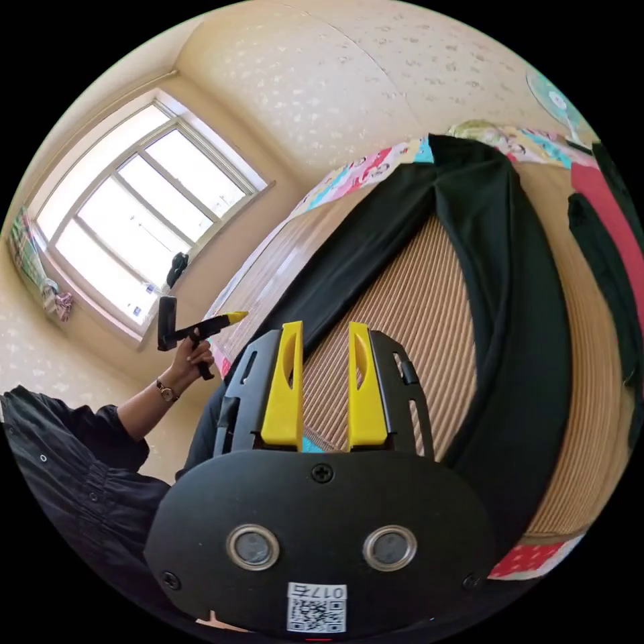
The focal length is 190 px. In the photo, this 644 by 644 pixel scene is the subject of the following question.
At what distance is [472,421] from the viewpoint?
11.0cm

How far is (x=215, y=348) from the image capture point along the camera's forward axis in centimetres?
55.4

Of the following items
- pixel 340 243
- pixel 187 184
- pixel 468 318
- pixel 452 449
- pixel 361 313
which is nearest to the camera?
pixel 452 449

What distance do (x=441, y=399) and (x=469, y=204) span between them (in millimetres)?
330

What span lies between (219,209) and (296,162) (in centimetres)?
77.6

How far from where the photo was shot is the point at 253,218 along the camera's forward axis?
129.4 centimetres

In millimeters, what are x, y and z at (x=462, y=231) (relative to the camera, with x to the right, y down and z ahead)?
(208, -147, 212)

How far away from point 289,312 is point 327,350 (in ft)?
0.512

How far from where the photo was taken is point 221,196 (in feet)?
4.132

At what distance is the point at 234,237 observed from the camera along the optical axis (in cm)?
125.0

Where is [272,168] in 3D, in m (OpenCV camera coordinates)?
(-0.444, -1.411, 1.250)

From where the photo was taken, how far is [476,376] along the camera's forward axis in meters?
0.127

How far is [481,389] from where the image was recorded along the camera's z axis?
0.118 m

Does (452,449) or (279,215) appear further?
(279,215)

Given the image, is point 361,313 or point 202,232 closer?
point 361,313

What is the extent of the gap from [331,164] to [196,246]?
1214 millimetres

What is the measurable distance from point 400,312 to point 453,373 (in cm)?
9.5

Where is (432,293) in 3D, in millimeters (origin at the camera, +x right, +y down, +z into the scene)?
(129, -42, 198)

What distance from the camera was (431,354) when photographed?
16.4 centimetres

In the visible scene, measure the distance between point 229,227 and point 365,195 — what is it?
1169mm

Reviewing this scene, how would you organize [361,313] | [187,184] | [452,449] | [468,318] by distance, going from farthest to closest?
[187,184] > [361,313] > [468,318] > [452,449]

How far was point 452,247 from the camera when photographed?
0.212 metres

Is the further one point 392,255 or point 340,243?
point 340,243
